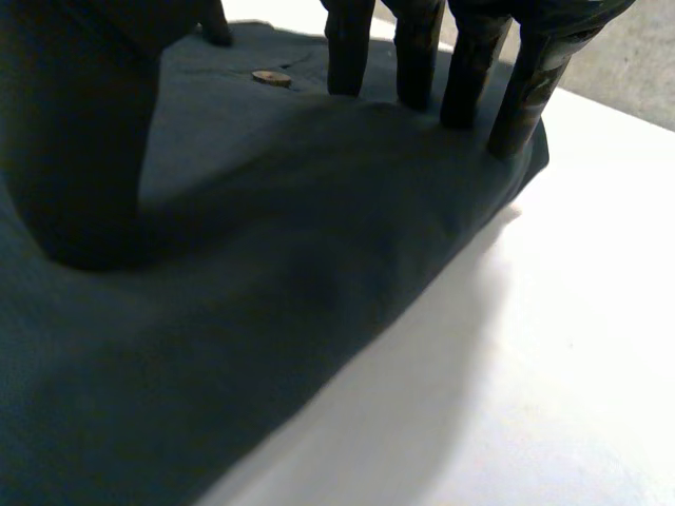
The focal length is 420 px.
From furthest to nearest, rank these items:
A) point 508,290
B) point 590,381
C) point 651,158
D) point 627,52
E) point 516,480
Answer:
point 627,52 → point 651,158 → point 508,290 → point 590,381 → point 516,480

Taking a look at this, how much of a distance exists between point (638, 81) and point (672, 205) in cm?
30.6

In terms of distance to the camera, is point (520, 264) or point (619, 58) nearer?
point (520, 264)

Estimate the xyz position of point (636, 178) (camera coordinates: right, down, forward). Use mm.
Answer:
(244, -57, 331)

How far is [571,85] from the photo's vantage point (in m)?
0.559

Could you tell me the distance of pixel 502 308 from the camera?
0.541 feet

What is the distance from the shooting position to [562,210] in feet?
0.851

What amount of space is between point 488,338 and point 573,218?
0.145 meters

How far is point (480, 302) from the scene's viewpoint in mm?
166

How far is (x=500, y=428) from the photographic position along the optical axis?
0.411 ft

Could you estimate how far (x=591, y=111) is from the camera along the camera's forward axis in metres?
0.478

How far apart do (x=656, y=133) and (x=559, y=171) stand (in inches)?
9.56

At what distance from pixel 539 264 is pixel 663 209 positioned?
163 mm

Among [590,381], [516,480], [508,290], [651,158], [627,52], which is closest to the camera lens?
[516,480]

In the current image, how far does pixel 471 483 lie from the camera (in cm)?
11.1

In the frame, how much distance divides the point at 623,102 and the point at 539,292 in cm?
49.1

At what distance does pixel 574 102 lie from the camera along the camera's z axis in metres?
0.497

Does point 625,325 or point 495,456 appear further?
point 625,325

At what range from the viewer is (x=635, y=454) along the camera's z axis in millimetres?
127

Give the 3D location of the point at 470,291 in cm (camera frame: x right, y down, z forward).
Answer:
(5.6, 1.7, 17.1)

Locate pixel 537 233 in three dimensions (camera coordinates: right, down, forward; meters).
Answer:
(0.112, -0.009, 0.228)

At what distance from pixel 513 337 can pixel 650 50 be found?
1.763 feet

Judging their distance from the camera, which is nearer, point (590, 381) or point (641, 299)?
point (590, 381)
